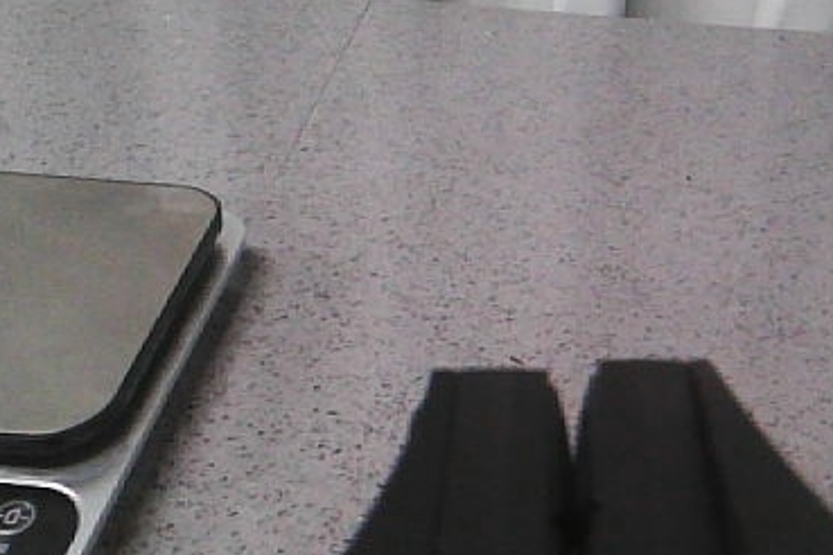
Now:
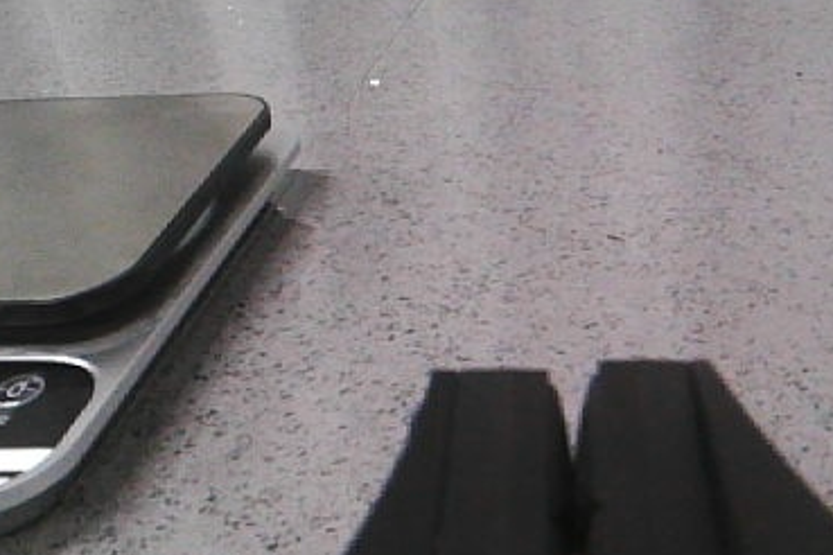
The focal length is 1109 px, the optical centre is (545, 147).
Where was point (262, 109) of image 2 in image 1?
[216, 211]
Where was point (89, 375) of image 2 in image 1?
[73, 504]
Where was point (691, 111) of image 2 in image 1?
[592, 213]
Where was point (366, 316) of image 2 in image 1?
[300, 430]
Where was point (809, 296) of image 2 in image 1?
hidden
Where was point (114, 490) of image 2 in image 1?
out of view
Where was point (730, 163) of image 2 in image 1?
[620, 280]
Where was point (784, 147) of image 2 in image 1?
[667, 267]
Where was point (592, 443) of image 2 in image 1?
on the gripper
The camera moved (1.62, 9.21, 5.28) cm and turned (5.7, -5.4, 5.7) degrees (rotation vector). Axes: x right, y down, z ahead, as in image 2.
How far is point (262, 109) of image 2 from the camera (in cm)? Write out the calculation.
In image 1: (216, 211)
Lens distortion: small
Without the rotation = (216, 211) rotated by (-5.7, 5.4, -5.7) degrees = (337, 347)
Disparity in y = 347 − 109 = 238 px
Pixels from centre = 347 − 147 = 200 px
Depth = (focal length × move down − pixels from centre × move ahead) / disparity = (1109 × 9.21 − 200 × 5.28) / 238 = (10213.89 − 1056) / 238 = 9157.89 / 238 = 38.5 cm
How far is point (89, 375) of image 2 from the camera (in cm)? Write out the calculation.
In image 1: (73, 504)
Lens distortion: small
Without the rotation = (73, 504) rotated by (-5.7, 5.4, -5.7) degrees = (219, 657)
Disparity in y = 657 − 375 = 282 px
Pixels from centre = 657 − 147 = 510 px
Depth = (focal length × move down − pixels from centre × move ahead) / disparity = (1109 × 9.21 − 510 × 5.28) / 282 = (10213.89 − 2692.8) / 282 = 7521.09 / 282 = 26.7 cm
